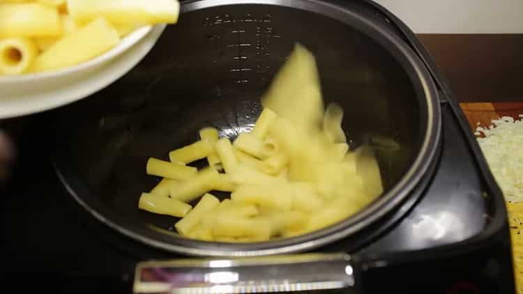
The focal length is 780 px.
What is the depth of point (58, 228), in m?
0.360
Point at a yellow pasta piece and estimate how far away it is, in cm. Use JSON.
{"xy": [78, 47], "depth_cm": 36.6}
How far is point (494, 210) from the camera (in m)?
0.362
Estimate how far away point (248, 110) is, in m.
0.514
